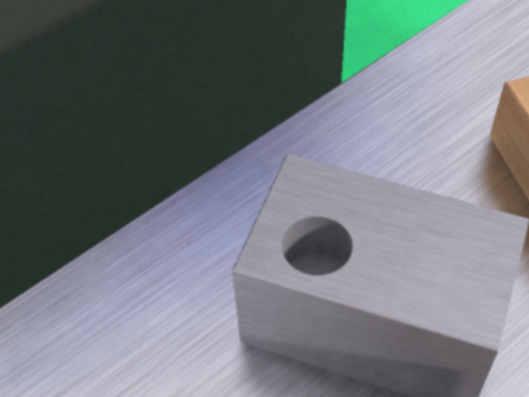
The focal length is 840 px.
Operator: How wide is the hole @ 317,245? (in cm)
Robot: ~2.3 centimeters
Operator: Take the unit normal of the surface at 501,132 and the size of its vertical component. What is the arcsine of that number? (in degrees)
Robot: ~0 deg
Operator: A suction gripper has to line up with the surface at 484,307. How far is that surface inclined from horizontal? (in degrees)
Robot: ~0 deg
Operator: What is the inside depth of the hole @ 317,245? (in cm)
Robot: ~2.2 centimeters
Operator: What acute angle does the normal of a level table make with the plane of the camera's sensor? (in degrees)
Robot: ~53 deg
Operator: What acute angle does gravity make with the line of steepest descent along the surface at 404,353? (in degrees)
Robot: ~0 deg
